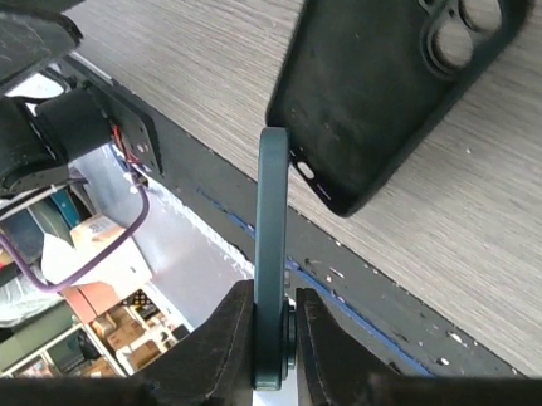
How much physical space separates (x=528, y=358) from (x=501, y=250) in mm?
63

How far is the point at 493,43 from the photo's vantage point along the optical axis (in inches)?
6.29

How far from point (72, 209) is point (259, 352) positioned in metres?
0.88

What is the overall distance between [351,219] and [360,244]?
18 millimetres

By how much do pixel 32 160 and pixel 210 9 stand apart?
0.25 meters

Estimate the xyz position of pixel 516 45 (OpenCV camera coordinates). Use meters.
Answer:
(0.079, -0.050, 0.158)

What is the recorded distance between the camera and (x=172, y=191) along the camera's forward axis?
0.51 metres

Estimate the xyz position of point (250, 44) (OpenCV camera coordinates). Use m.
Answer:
(-0.011, -0.086, 0.274)

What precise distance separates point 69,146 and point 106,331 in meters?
4.06

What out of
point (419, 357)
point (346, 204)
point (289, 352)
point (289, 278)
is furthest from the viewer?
point (289, 278)

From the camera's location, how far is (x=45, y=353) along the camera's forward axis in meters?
4.01

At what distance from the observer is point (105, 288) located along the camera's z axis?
878 millimetres

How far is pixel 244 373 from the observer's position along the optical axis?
0.292 ft

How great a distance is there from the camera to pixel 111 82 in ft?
1.60

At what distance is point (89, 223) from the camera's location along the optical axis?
84.4 centimetres

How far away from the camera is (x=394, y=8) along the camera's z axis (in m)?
0.18

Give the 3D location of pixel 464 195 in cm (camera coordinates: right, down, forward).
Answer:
(8.2, -0.3, 20.7)

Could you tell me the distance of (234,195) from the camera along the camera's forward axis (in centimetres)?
39.8

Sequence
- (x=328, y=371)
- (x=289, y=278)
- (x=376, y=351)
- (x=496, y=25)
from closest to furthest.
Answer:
(x=328, y=371), (x=496, y=25), (x=376, y=351), (x=289, y=278)

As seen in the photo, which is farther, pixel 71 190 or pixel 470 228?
pixel 71 190

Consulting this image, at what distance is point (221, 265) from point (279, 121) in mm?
268

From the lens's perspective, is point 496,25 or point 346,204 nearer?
point 496,25

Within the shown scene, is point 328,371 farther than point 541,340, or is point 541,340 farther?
point 541,340
